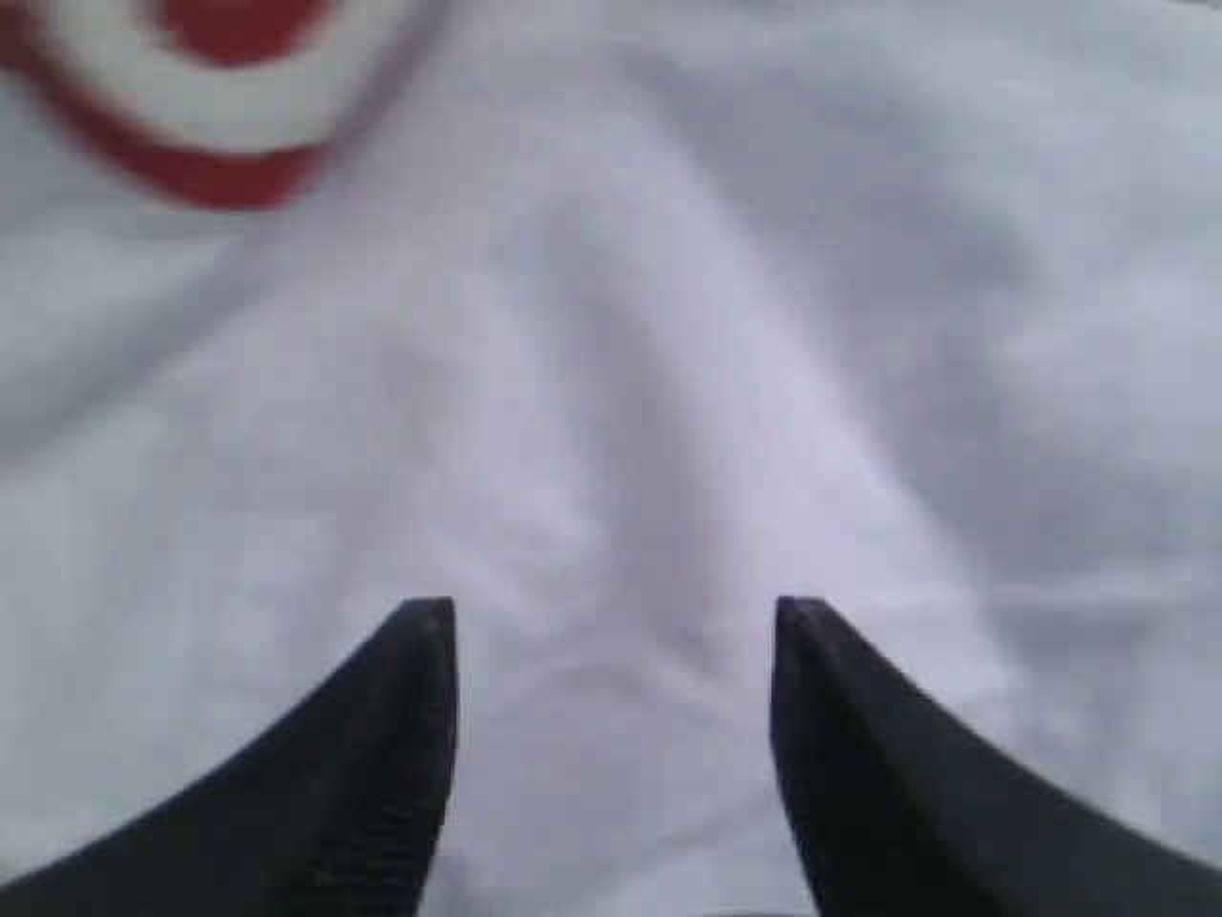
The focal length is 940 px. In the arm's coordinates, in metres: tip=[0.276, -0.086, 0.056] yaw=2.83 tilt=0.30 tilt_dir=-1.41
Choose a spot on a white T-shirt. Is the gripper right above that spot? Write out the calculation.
White T-shirt: at (680, 314)
Spot straight below the gripper: (665, 542)
Offset right in the picture ≈ 0.003 m
Offset up in the picture ≈ 0.046 m
Picture right, in the arm's axes = (cos(yaw), sin(yaw)) = (cos(2.83), sin(2.83)) = (-0.952, 0.307)
Picture up, in the arm's axes = (-sin(yaw), cos(yaw)) = (-0.307, -0.952)
Move = offset right × picture right + offset up × picture up = 0.003 × (-0.952, 0.307) + 0.046 × (-0.307, -0.952) = (-0.017, -0.043) m
New position = tip + move = (0.276, -0.086) + (-0.017, -0.043) = (0.259, -0.129) m
Length of the move = √((-0.017)² + (-0.043)²) = 0.046 m
Lined up (within 0.02 m)? 0.046 ≥ 0.02, so no
